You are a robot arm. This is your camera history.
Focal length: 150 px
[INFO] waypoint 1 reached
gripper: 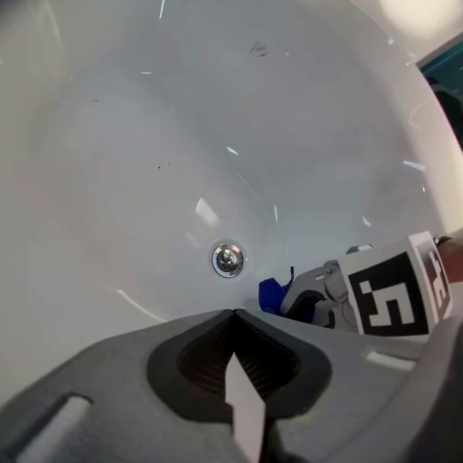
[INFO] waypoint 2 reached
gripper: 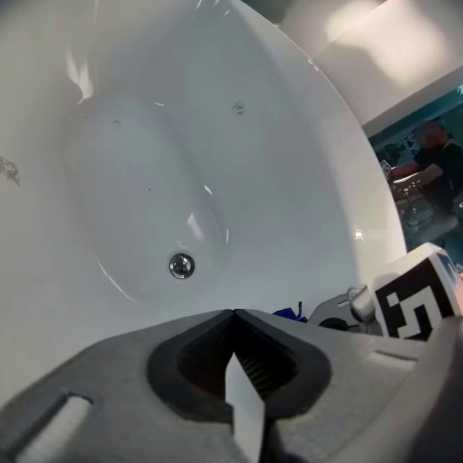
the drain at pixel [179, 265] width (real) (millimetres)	70
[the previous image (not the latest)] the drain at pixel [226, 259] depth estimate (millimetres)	356
